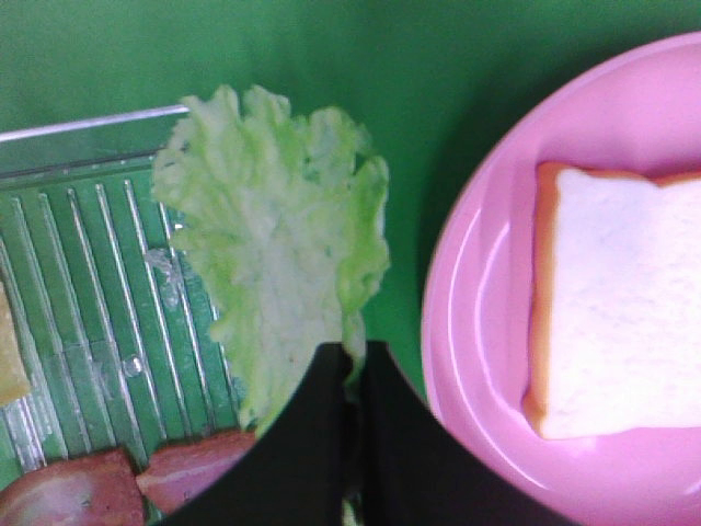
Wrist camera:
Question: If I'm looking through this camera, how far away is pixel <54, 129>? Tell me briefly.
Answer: Roughly 0.207 m.

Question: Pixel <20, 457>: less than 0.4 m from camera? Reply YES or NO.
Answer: YES

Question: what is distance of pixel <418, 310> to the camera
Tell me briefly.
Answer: Looks like 0.229 m.

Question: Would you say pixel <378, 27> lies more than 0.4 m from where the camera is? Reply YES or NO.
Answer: NO

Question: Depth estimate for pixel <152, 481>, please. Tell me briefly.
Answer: 0.234 m, roughly.

